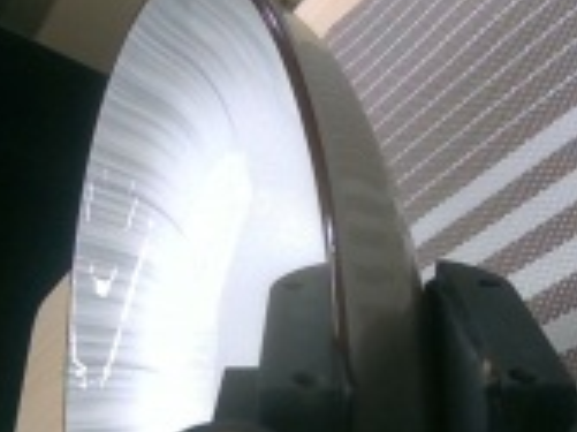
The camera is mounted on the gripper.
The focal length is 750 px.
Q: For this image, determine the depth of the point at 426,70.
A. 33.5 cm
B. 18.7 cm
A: A. 33.5 cm
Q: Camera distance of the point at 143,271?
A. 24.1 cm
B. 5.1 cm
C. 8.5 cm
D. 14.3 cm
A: A. 24.1 cm
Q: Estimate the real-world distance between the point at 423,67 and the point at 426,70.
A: 0.3 cm
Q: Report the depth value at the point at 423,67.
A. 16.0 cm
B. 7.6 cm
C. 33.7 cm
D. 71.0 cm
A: C. 33.7 cm
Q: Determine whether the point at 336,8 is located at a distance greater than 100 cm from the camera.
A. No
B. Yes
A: A. No
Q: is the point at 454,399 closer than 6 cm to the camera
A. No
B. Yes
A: A. No
